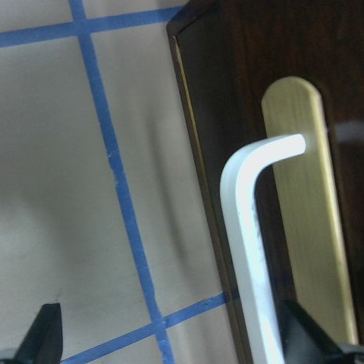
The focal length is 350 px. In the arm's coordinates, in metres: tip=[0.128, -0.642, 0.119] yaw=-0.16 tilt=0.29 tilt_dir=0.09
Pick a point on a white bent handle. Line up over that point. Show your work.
White bent handle: pixel (243, 227)
Spot straight below the gripper: (115, 252)
Gap right in the image ~ 0.027 m
Gap up in the image ~ 0.040 m
Image right, in the arm's axes = (cos(yaw), sin(yaw)) = (cos(-0.16), sin(-0.16)) = (0.987, -0.159)
Image up, in the arm's axes = (-sin(yaw), cos(yaw)) = (0.159, 0.987)
Move = gap right * image right + gap up * image up = 0.027 * (0.987, -0.159) + 0.040 * (0.159, 0.987) = (0.033, 0.035) m
Goal = tip + move = (0.128, -0.642) + (0.033, 0.035) = (0.161, -0.607) m
Distance to move = sqrt(0.033**2 + 0.035**2) = 0.048 m
Lined up before moving (within 0.02 m)? 0.048 >= 0.02, so no
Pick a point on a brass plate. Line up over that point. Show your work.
Brass plate: pixel (308, 227)
Spot straight below the gripper: (115, 252)
Gap right in the image ~ 0.065 m
Gap up in the image ~ 0.036 m
Image right, in the arm's axes = (cos(yaw), sin(yaw)) = (cos(-0.16), sin(-0.16)) = (0.987, -0.159)
Image up, in the arm's axes = (-sin(yaw), cos(yaw)) = (0.159, 0.987)
Move = gap right * image right + gap up * image up = 0.065 * (0.987, -0.159) + 0.036 * (0.159, 0.987) = (0.070, 0.025) m
Goal = tip + move = (0.128, -0.642) + (0.070, 0.025) = (0.198, -0.617) m
Distance to move = sqrt(0.070**2 + 0.025**2) = 0.074 m
Lined up before moving (within 0.02 m)? 0.074 >= 0.02, so no
